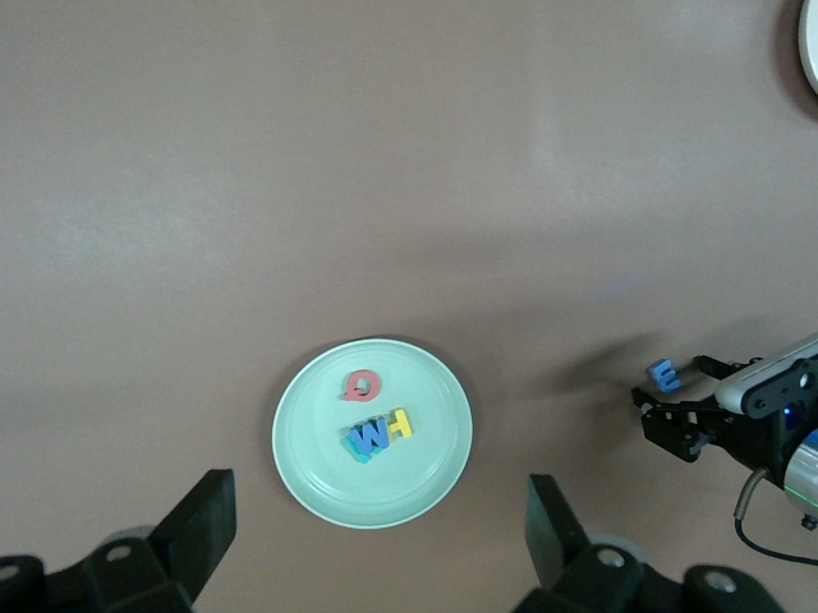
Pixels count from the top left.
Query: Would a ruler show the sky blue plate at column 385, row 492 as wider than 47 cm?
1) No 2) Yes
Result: 1
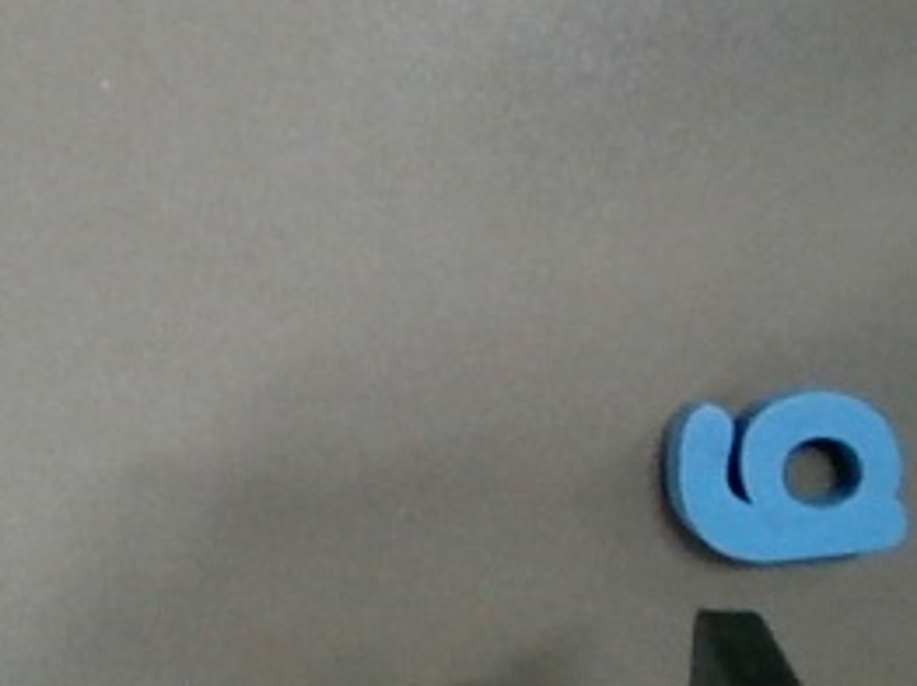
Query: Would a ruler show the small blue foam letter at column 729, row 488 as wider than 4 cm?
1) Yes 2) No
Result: 2
